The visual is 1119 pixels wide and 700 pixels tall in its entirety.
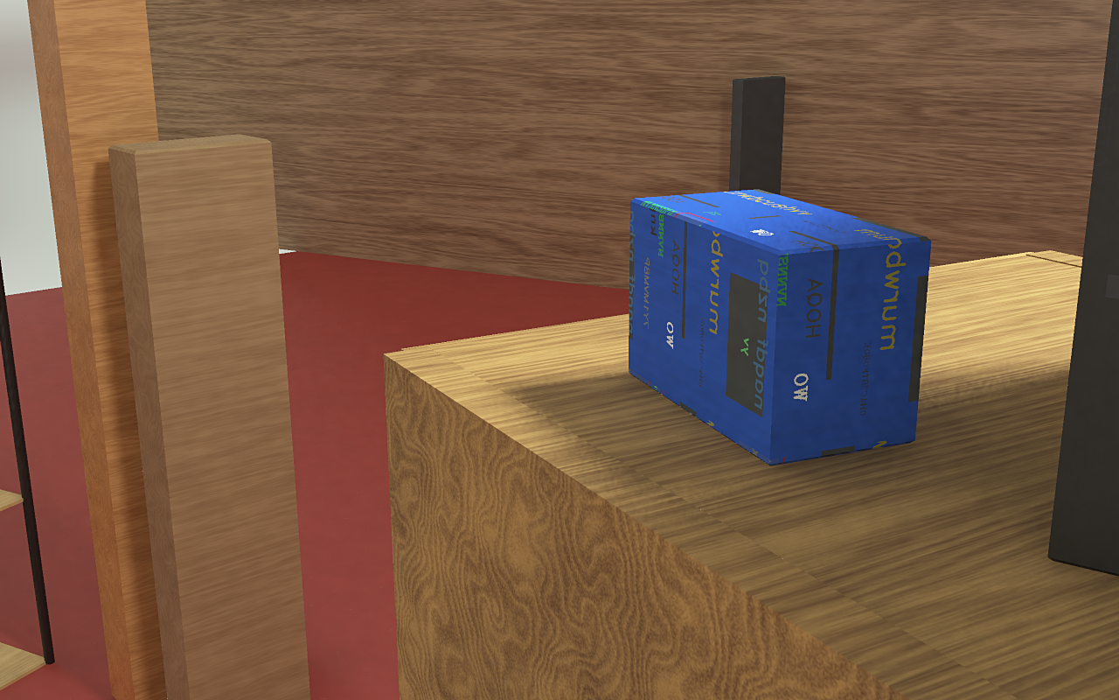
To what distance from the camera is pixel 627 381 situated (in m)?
0.315

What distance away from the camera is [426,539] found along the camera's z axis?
329 millimetres

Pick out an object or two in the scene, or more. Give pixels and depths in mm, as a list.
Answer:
- box [779,320]: 249 mm

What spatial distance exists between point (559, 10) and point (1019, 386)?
4.303 m

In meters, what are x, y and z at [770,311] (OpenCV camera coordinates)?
(0.043, -0.008, 0.250)

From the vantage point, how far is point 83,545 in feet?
8.217

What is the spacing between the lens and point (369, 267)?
16.318ft

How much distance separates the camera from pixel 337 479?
9.305ft

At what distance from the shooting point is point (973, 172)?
153.78 inches

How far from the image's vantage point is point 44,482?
2.825 metres

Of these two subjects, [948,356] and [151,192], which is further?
[151,192]

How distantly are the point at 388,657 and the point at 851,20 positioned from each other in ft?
8.997

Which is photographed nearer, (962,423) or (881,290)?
(881,290)

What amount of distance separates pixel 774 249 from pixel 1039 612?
0.282 ft

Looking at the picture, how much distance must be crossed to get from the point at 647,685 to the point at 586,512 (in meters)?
0.036

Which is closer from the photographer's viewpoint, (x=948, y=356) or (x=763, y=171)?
(x=948, y=356)

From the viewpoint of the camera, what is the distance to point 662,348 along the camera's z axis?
0.980ft

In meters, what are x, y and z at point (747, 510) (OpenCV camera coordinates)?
(0.036, 0.031, 0.237)
